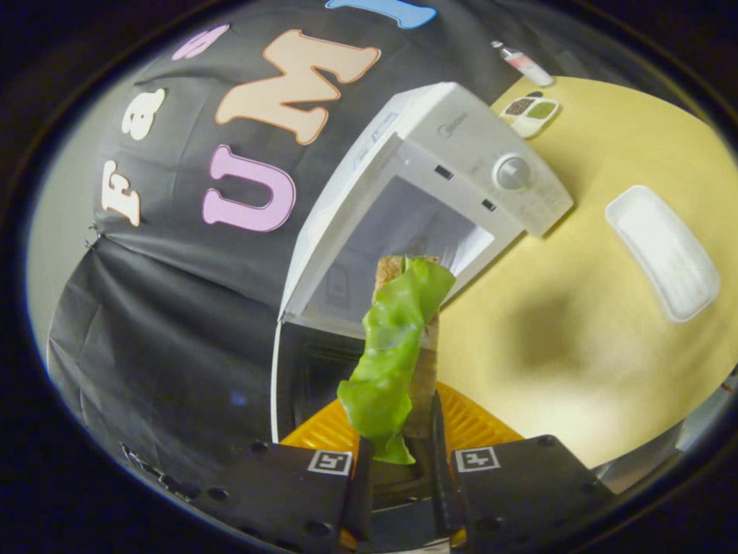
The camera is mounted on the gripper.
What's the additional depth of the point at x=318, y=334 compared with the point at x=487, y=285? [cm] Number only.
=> 6.1
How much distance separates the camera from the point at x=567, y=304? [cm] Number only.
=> 22.2
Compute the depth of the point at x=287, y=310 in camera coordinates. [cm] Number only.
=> 38.7
